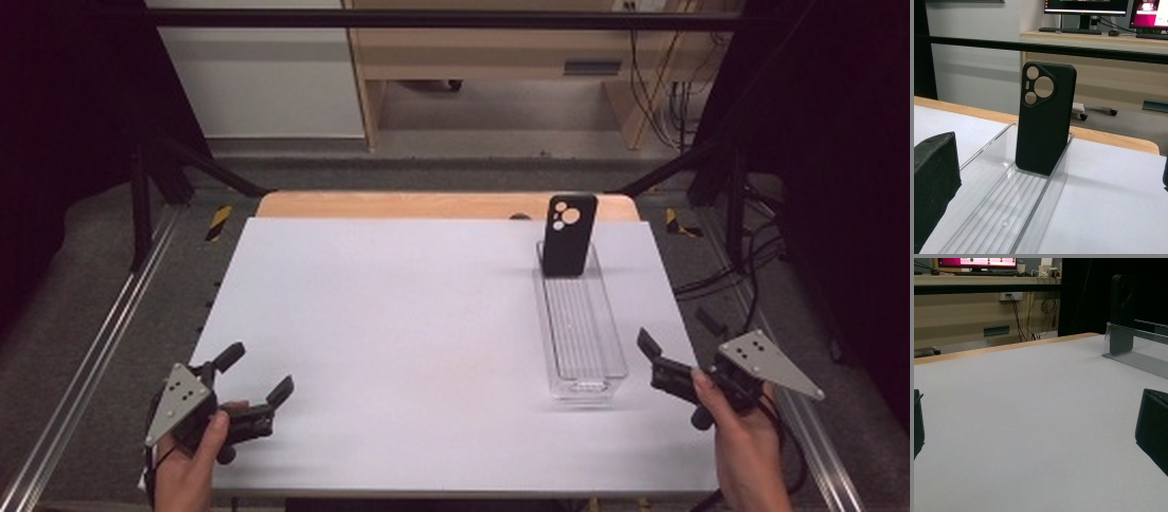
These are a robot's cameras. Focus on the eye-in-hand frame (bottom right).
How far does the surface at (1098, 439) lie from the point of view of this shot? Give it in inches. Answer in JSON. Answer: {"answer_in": 10.6}
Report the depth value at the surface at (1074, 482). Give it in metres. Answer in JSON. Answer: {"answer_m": 0.210}
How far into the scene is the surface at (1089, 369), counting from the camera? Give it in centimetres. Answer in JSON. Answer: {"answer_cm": 46.3}
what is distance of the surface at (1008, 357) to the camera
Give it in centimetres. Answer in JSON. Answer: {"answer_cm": 48.7}
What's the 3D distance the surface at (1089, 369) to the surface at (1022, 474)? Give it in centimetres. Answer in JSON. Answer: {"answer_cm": 29.7}
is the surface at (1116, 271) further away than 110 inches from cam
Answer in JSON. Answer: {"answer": false}
